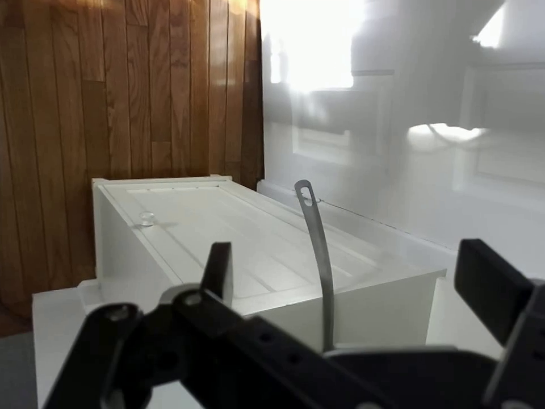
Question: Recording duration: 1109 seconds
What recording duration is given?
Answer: 1109 seconds

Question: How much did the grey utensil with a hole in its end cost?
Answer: The photo can't show what the grey utensil cost, so I can't tell.

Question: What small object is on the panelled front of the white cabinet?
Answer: A small clear knob is on the panelled front of the white cabinet.

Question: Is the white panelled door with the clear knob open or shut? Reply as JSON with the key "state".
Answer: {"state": "shut"}

Question: Given 82 centimetres, is the spot at pixel x=78, y=163 nearer the camera than that?
Answer: No

Question: Say how far the spot at pixel x=126, y=254 is from the spot at pixel x=359, y=307.
Answer: 47.9 centimetres or so.

Question: nearer the camera? the handle at x=321, y=255 or the spot at pixel x=234, y=21
Answer: That's the handle at x=321, y=255.

